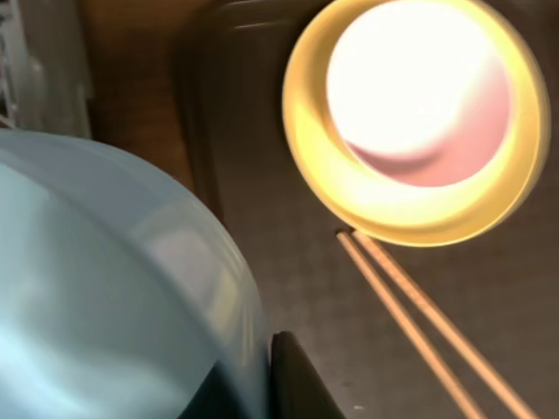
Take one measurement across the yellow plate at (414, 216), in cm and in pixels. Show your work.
True span ≈ 18.3 cm
Opposite edges: (284, 113), (548, 113)
Span in pixels = 548 - 284 = 264 px
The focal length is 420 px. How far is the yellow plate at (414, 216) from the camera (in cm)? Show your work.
Depth = focal length * true span / span in pixels = 420 * 18.3 / 264 = 29.1 cm
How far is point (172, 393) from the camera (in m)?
0.116
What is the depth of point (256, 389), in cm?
7.1
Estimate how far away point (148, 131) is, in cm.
28.4
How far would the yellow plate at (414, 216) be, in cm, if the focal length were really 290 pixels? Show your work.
Depth = focal length * true span / span in pixels = 290 * 18.3 / 264 = 20.1 cm
